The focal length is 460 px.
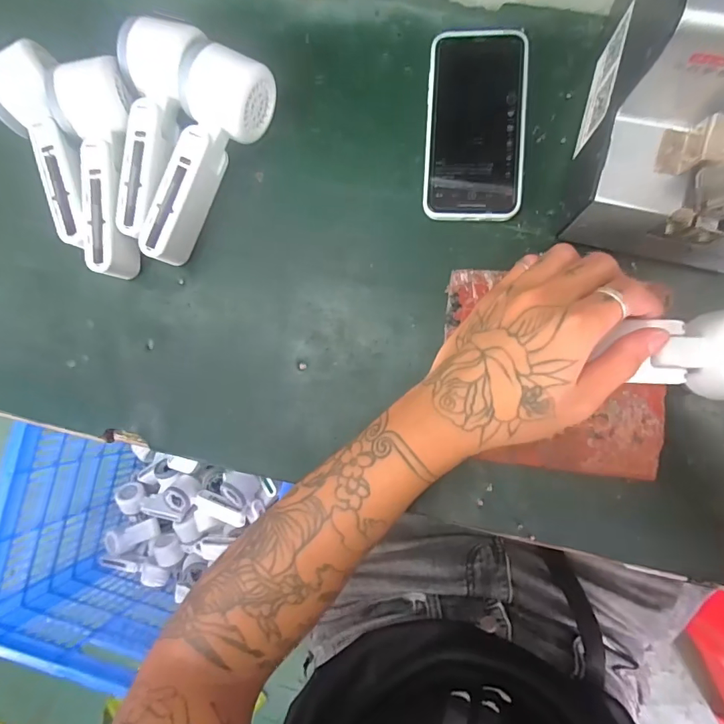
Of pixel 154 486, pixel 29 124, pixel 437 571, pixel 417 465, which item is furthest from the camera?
pixel 154 486

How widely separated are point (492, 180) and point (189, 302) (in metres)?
0.263

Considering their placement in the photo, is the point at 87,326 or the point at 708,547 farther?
the point at 87,326

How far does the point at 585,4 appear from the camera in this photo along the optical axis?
14.11 inches

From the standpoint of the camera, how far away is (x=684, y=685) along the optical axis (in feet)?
3.162

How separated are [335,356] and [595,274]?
0.193 metres

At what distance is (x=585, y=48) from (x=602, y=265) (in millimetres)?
210

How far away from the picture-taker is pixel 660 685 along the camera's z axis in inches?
38.47

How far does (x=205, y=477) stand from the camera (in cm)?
92.6

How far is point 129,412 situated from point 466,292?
28.9cm

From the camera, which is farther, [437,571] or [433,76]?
[437,571]

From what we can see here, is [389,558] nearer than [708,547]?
No

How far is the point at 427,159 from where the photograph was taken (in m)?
0.358

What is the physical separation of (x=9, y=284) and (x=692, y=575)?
1.969 feet

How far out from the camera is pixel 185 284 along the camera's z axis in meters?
0.386

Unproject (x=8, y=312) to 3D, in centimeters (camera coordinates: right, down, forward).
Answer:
(-31.4, -4.4, 40.6)

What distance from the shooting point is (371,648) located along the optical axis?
1.379 ft

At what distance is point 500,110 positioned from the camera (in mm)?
352

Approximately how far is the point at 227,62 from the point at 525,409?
324 mm

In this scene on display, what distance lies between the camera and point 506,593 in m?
0.440

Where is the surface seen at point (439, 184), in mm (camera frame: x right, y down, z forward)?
(60, -138, 356)

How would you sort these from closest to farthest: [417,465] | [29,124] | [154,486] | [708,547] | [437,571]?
[417,465]
[708,547]
[29,124]
[437,571]
[154,486]

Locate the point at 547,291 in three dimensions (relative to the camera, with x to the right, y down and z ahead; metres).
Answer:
(0.102, -0.039, 0.251)
